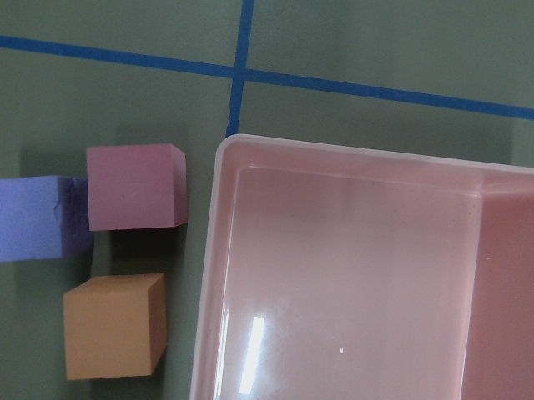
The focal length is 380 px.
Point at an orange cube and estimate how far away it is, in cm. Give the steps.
Position in the image: (113, 314)
Edge pixels: (112, 276), (118, 376)
Apparent size = √((118 - 112)² + (376 - 276)²) = 100 px
Actual size ≈ 7.8 cm
Depth = focal length · actual size / apparent size = 380 · 7.8 / 100 = 29.6 cm
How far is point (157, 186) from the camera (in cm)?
27.6
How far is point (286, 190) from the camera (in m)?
0.34
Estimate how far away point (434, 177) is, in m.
0.31
